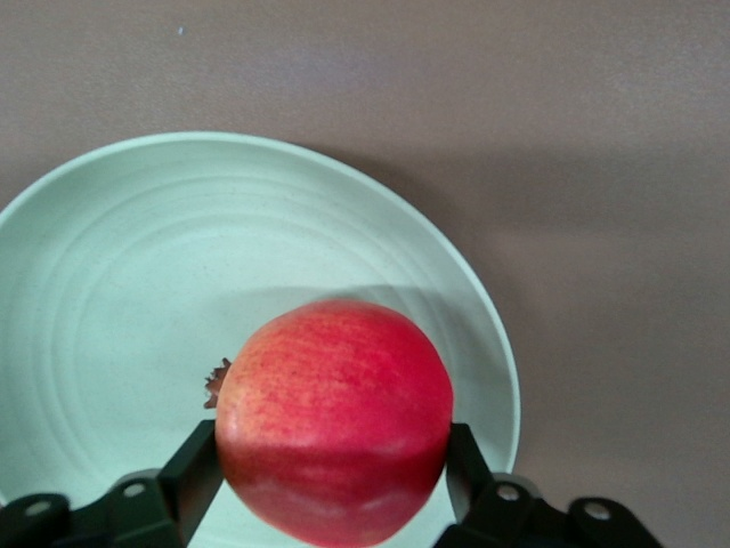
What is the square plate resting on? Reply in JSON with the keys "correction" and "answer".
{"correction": "The plate is round, not square.", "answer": "a plain brownish-grey surface"}
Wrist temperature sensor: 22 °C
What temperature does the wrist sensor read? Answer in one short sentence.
The wrist sensor reads 22 °C.
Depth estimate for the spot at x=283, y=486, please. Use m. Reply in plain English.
Depth: 0.120 meters.
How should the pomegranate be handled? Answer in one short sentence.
Hold it firmly but gently around its sides so the skin doesn't bruise or split.
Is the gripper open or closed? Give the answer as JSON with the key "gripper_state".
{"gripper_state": "open"}
